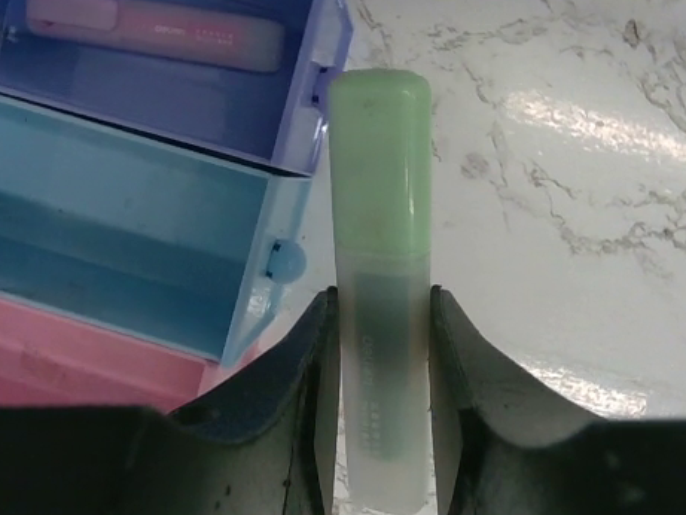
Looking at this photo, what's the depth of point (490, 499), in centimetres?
5.8 cm
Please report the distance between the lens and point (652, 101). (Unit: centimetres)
26.1 cm
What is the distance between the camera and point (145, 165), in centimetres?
28.9 cm
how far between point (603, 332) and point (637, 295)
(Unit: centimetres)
2.5 cm
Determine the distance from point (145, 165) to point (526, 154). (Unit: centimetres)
18.4 cm
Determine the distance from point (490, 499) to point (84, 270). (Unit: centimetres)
26.4 cm
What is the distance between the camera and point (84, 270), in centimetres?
28.4 cm
